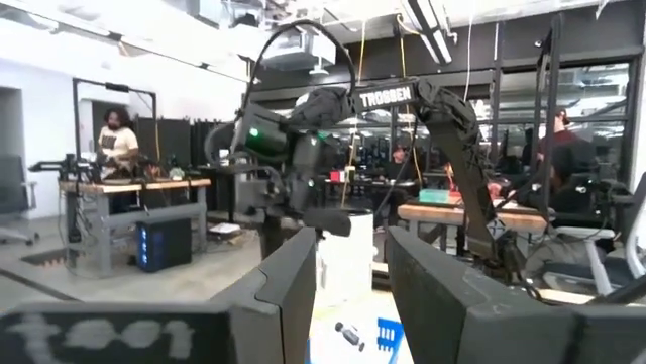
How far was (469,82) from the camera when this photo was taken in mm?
4508

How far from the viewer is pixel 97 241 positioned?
3192mm

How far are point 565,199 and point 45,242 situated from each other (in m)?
5.18

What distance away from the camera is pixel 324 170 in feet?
1.53

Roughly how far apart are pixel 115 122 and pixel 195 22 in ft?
5.10

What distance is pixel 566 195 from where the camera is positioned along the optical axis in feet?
5.78

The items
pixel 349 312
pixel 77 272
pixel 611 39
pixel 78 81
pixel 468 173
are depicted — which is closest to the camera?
pixel 349 312

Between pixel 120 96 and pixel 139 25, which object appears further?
pixel 120 96

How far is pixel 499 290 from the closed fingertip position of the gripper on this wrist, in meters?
0.05

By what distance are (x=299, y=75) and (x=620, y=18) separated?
13.851ft

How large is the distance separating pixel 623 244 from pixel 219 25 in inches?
169.96

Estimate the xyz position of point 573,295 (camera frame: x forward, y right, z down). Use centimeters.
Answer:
(73.0, 56.2, 24.9)

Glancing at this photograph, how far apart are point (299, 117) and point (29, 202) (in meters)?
5.00

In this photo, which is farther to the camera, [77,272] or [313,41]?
[313,41]

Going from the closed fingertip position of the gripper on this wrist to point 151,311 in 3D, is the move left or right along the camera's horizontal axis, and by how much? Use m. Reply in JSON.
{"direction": "left", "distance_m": 0.029}

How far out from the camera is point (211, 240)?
4395mm

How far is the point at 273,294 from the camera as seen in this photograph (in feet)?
0.20

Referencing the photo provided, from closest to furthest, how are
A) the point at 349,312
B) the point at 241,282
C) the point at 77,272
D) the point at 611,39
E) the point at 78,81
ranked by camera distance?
the point at 241,282 < the point at 349,312 < the point at 77,272 < the point at 611,39 < the point at 78,81

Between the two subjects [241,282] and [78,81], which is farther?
[78,81]

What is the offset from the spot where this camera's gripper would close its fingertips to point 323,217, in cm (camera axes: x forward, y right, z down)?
(30.9, -1.2, 2.3)

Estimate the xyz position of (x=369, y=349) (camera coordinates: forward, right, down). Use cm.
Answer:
(46.3, 6.4, 23.3)

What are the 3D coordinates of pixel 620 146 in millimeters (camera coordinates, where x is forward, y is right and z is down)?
(3673, 3353, -444)

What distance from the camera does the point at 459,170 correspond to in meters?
0.58

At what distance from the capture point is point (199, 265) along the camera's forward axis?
3.56 m

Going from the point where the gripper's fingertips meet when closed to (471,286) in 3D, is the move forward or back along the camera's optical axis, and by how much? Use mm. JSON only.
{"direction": "back", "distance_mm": 43}

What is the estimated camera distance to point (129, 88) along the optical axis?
4.46 m

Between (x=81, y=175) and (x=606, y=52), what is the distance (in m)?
5.79
